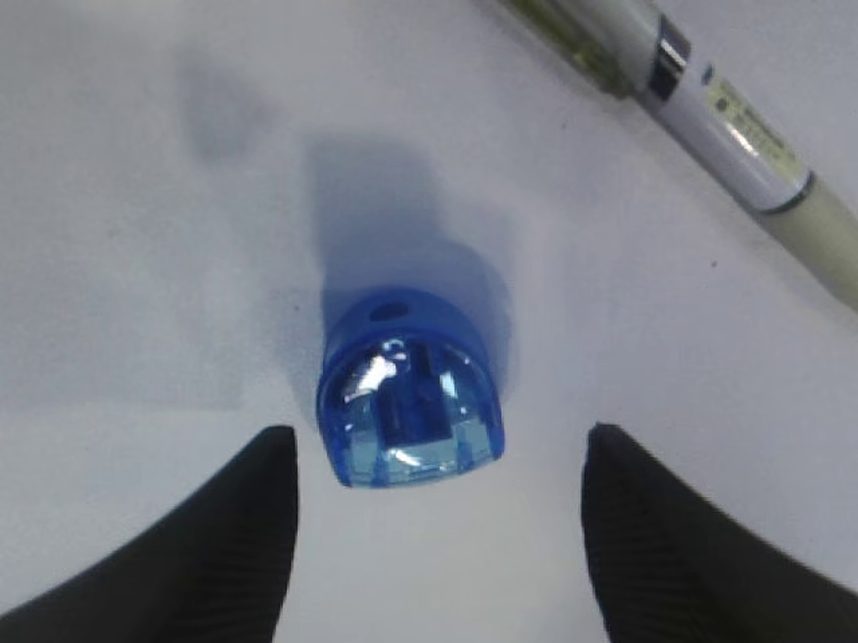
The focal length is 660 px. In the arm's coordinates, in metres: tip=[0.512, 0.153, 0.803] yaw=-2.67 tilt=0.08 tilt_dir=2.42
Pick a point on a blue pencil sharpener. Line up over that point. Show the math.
Blue pencil sharpener: at (409, 403)
Spot straight below the gripper: (440, 437)
Gap right in the picture ≈ -0.006 m
Gap up in the picture ≈ 0.008 m
Picture right, in the arm's axes = (cos(yaw), sin(yaw)) = (cos(-2.67), sin(-2.67)) = (-0.891, -0.454)
Picture up, in the arm's axes = (-sin(yaw), cos(yaw)) = (0.454, -0.891)
Move = gap right × picture right + gap up × picture up = -0.006 × (-0.891, -0.454) + 0.008 × (0.454, -0.891) = (0.009, -0.004) m
Target = tip + move = (0.512, 0.153) + (0.009, -0.004) = (0.521, 0.149) m
Distance to move = √(0.009² + (-0.004)²) = 0.010 m
Lined up before the move (within 0.02 m)? 0.010 < 0.02, so yes
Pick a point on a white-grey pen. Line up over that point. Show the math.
White-grey pen: at (732, 129)
Spot straight below the gripper: (440, 437)
Gap right in the picture ≈ 0.051 m
Gap up in the picture ≈ 0.057 m
Picture right, in the arm's axes = (cos(yaw), sin(yaw)) = (cos(-2.67), sin(-2.67)) = (-0.891, -0.454)
Picture up, in the arm's axes = (-sin(yaw), cos(yaw)) = (0.454, -0.891)
Move = gap right × picture right + gap up × picture up = 0.051 × (-0.891, -0.454) + 0.057 × (0.454, -0.891) = (-0.020, -0.074) m
Target = tip + move = (0.512, 0.153) + (-0.020, -0.074) = (0.492, 0.079) m
Distance to move = √((-0.020)² + (-0.074)²) = 0.077 m
Lined up before the move (within 0.02 m)? 0.077 ≥ 0.02, so no
